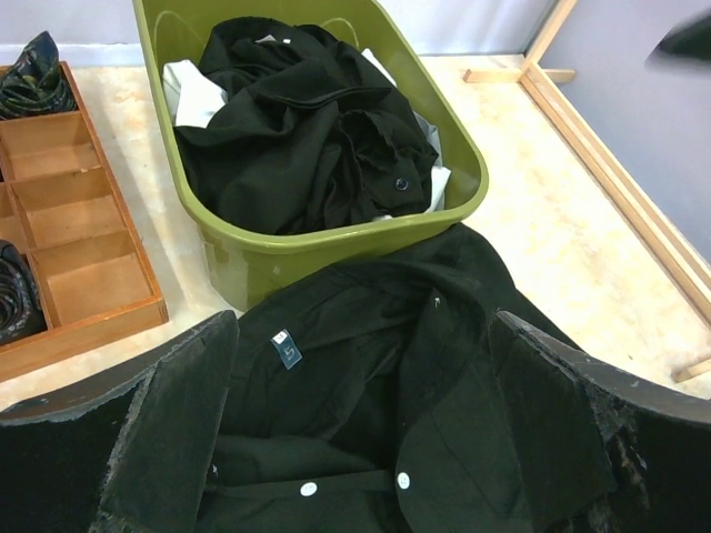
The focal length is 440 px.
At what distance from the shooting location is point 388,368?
364mm

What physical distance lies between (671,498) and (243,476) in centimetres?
29.0

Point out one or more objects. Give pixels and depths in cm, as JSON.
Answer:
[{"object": "tray", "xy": [67, 221], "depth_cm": 45.2}]

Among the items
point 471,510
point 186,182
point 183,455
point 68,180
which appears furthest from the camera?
point 68,180

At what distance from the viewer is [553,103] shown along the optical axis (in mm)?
797

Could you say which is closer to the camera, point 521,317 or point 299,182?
point 299,182

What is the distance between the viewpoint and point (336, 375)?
35.4 centimetres

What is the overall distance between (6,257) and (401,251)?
12.92 inches

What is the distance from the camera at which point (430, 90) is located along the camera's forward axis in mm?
466

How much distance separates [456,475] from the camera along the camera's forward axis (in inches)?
14.04

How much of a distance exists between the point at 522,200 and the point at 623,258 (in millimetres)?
175

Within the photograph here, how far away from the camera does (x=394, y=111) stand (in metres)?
0.429

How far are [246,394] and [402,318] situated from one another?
0.151 metres

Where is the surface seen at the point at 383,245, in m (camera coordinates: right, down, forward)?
(0.019, -0.018, 0.370)

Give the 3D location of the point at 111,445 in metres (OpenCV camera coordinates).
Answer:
(-0.045, 0.032, 0.077)

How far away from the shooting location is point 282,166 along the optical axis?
34.3cm

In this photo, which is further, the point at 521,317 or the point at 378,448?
the point at 521,317

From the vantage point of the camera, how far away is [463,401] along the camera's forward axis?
0.404 meters
